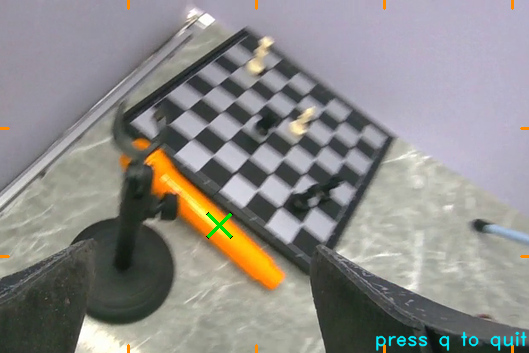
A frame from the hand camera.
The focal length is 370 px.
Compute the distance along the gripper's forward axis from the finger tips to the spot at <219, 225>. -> 16.7 cm
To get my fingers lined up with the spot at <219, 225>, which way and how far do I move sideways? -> right: 0.7 cm
